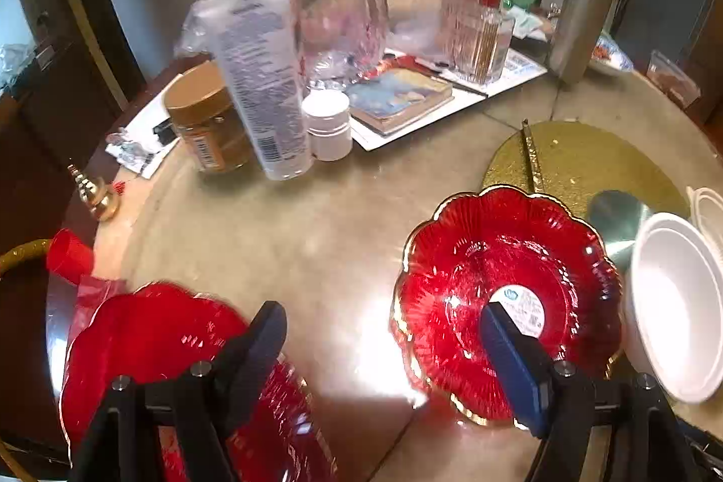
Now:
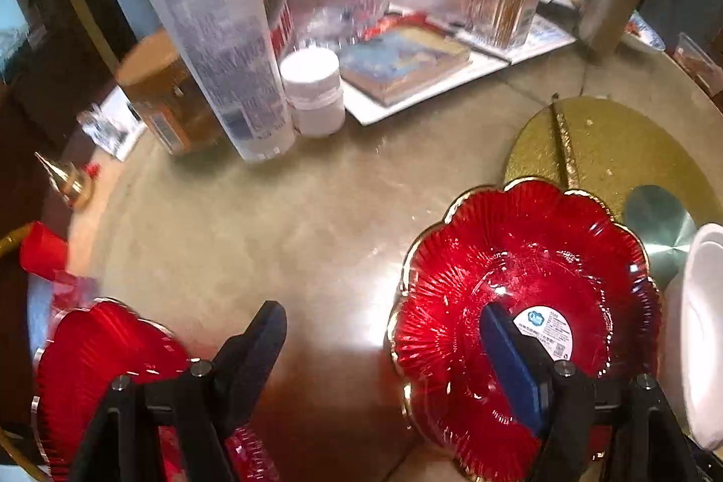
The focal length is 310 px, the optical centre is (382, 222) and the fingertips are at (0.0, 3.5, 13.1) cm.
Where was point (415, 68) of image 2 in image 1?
[408, 104]
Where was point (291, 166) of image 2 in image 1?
[307, 186]
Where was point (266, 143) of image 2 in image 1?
[290, 165]
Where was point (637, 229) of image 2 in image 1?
[598, 225]
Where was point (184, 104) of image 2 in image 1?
[222, 130]
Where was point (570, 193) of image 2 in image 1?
[534, 196]
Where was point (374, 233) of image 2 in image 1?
[377, 237]
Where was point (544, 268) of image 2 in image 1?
[515, 256]
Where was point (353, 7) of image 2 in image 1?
[355, 52]
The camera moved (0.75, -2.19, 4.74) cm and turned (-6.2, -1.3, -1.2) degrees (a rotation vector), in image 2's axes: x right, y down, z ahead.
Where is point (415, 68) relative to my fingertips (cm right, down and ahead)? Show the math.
Same point in image 1: (408, 104)
Lens distortion: too large to triangulate
Depth by eye ≈ 21.3 cm
Right of the camera ≈ 2.5 cm
Down from the camera ≈ -11.7 cm
Offset = (right, down, depth) - fingertips = (2.5, -11.7, 21.3) - (0.0, 3.5, 13.1) = (2.5, -15.2, 8.2) cm
Between the fingers? no
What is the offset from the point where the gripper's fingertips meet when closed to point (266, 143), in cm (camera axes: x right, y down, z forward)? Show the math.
Same point in image 1: (290, 165)
Lens distortion: too large to triangulate
Depth by eye ≈ 18.6 cm
Right of the camera ≈ -7.5 cm
Down from the camera ≈ -5.1 cm
Offset = (right, down, depth) - fingertips = (-7.5, -5.1, 18.6) - (0.0, 3.5, 13.1) = (-7.5, -8.6, 5.5) cm
Between the fingers? no
